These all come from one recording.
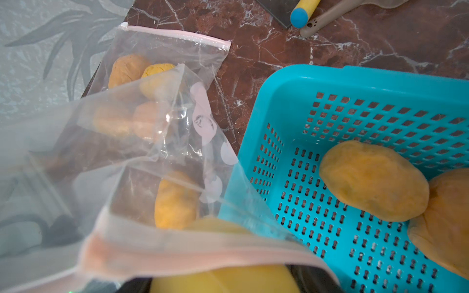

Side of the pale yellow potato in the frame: left.
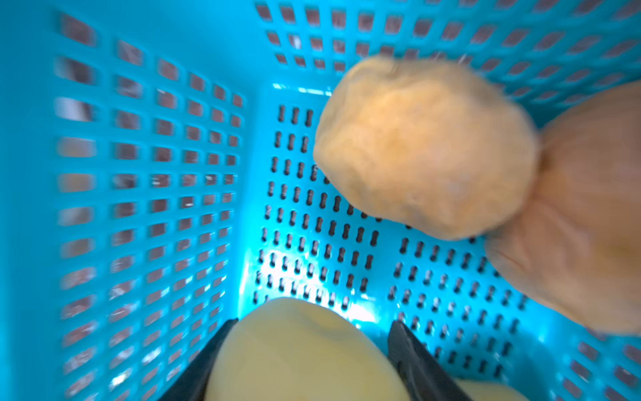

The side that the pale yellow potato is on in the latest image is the right.
